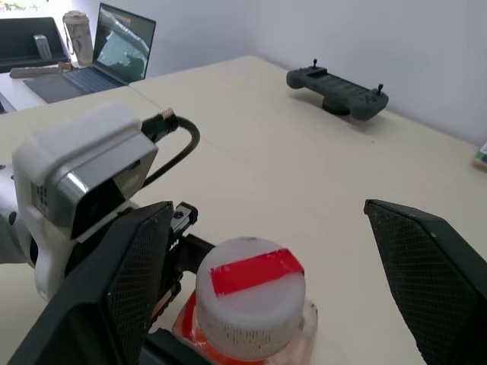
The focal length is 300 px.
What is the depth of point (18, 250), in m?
0.171
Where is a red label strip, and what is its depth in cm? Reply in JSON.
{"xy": [239, 275], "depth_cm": 11.3}
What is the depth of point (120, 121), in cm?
12.6
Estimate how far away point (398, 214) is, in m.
0.083
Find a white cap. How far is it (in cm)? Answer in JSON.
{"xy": [249, 323], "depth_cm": 10.1}
